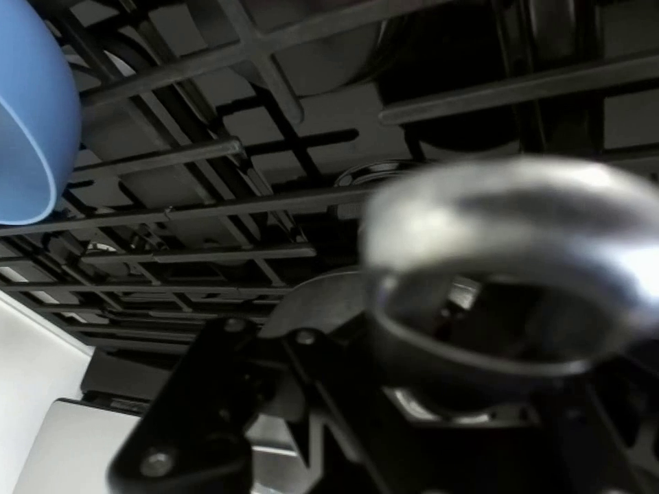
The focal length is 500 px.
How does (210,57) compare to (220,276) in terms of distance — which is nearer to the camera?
(210,57)

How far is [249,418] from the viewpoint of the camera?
0.320 ft

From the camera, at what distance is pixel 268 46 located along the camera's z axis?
230mm

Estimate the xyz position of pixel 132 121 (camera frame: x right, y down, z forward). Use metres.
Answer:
(-0.125, -0.080, 0.315)

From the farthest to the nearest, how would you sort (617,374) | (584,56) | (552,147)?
(552,147), (584,56), (617,374)

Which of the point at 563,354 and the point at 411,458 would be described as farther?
the point at 563,354

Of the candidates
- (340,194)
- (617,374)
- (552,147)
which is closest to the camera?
(617,374)

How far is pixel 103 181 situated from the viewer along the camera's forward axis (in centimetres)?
38.4

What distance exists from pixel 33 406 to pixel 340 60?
2.395ft

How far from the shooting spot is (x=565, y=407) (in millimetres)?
92

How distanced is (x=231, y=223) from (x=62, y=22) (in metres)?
0.17

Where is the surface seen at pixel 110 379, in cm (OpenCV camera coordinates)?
(-31.6, 19.0, 71.4)

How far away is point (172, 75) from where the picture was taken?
259 mm

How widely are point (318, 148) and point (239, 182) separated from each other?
6.8 centimetres

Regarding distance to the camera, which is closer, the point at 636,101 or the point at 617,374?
the point at 617,374

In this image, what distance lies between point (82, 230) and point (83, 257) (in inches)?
1.87

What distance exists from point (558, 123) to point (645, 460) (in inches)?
6.93

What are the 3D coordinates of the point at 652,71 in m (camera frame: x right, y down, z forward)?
(0.120, -0.065, 0.191)

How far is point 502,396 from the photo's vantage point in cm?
9.7

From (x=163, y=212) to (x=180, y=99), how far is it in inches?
4.15

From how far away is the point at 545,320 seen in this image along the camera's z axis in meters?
0.12

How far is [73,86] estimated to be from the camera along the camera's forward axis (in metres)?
0.25

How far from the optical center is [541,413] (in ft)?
0.30
